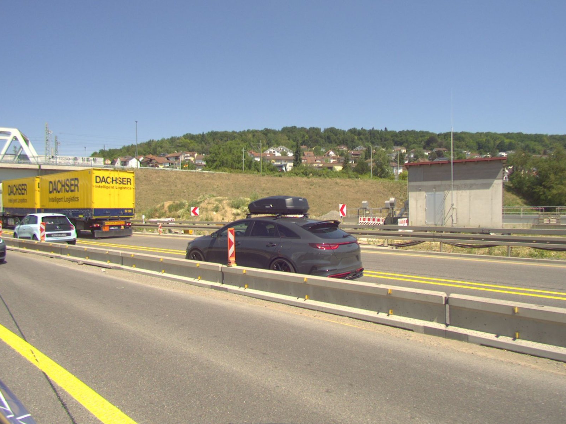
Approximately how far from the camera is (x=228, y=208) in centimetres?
3999

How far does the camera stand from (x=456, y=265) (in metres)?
9.83

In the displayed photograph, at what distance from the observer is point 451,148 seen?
23.5 metres

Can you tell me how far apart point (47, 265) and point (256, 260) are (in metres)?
7.11

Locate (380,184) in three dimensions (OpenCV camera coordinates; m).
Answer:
(20.45, -5.49, 74.57)

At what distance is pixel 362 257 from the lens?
6090 millimetres

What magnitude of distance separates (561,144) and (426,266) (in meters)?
87.8

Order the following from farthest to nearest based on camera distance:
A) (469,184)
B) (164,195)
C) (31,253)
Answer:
(164,195), (469,184), (31,253)

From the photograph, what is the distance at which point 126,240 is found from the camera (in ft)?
65.4

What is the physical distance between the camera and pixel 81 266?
10010 mm

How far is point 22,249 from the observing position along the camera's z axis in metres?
13.6

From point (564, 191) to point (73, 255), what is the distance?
282 feet

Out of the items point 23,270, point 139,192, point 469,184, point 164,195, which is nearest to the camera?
point 23,270

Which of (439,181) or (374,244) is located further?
(439,181)

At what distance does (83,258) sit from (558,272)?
1281 centimetres

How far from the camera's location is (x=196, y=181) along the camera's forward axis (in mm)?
60444

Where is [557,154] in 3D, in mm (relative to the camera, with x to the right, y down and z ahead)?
(57358, -11692, 75271)

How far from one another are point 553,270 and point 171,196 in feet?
169

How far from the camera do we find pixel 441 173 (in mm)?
24362

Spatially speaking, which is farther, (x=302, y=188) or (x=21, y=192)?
(x=302, y=188)

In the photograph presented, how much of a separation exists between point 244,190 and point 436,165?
135 feet

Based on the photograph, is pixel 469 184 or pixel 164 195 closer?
pixel 469 184

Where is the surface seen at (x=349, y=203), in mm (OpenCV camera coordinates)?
(12375, -1508, 66055)
